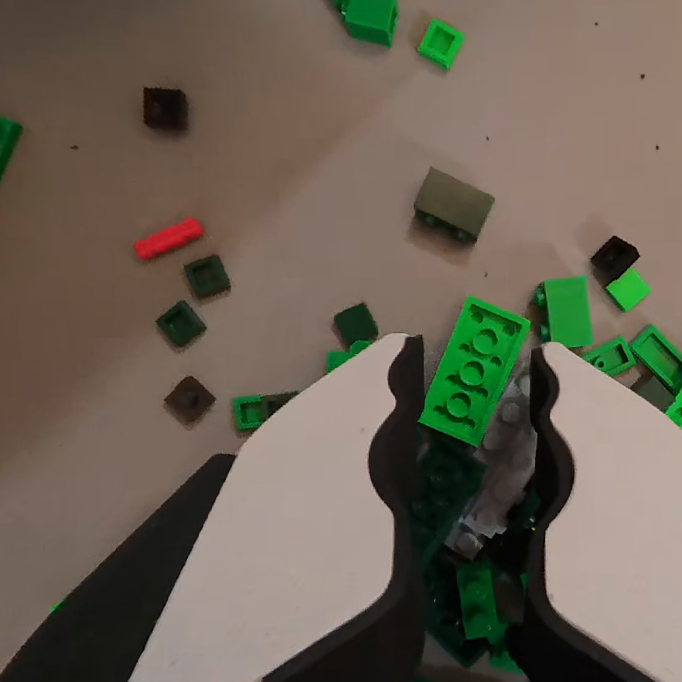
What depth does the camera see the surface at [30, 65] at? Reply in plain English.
From where the picture was taken, the surface at [30, 65] is about 16.6 centimeters away.

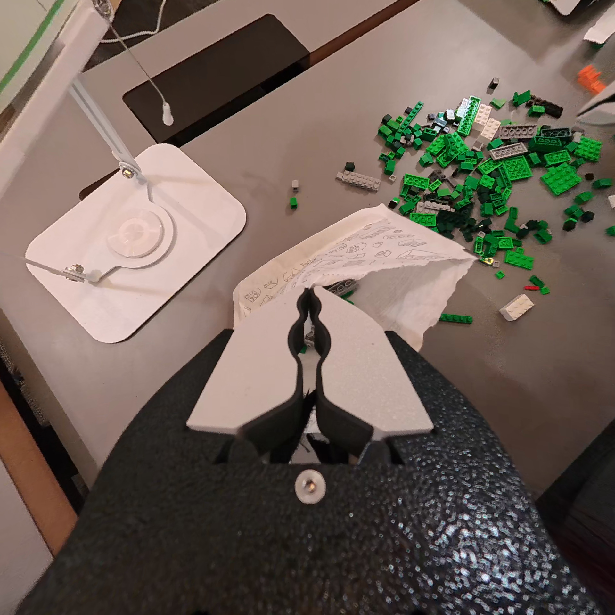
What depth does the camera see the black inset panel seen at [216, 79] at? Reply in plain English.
From where the picture was taken, the black inset panel seen at [216, 79] is about 35.9 centimeters away.

